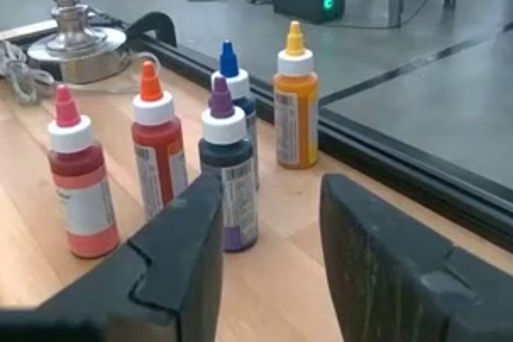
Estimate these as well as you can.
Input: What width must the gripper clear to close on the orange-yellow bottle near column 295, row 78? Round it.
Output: 3 cm.
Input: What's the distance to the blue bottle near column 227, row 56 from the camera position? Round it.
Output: 40 cm.
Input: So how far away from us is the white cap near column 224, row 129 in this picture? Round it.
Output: 33 cm.
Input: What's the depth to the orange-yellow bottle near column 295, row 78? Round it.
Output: 43 cm.
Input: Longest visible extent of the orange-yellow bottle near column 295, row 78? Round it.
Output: 12 cm.
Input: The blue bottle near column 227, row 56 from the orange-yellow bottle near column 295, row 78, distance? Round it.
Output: 6 cm.
